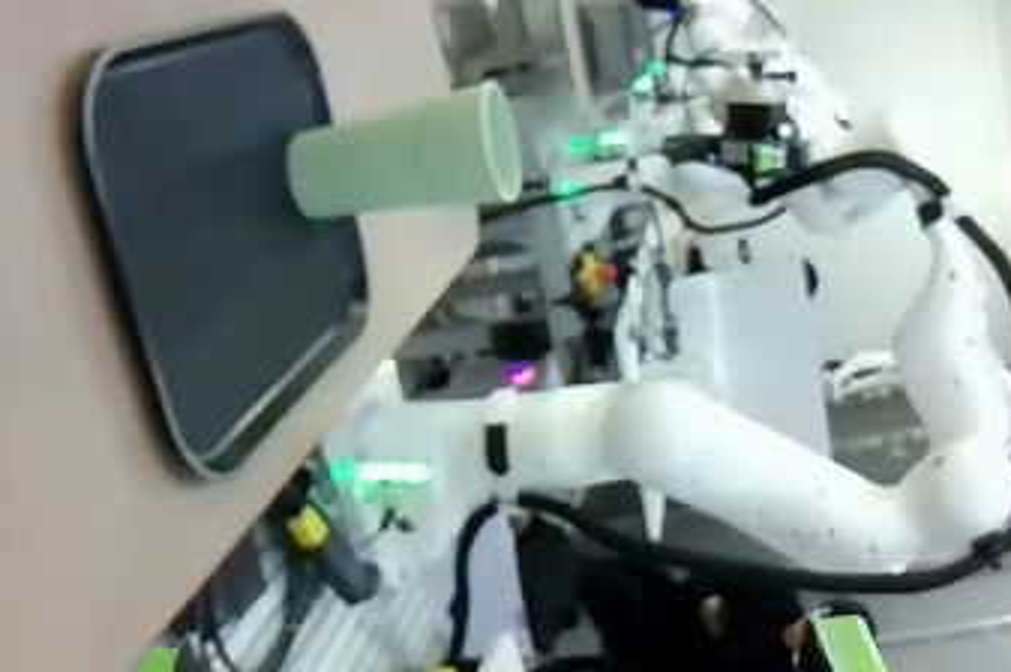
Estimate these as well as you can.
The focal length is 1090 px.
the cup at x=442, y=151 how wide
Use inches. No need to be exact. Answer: About 3 inches.
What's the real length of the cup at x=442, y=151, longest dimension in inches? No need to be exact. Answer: About 7 inches.
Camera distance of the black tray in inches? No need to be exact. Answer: About 28 inches.
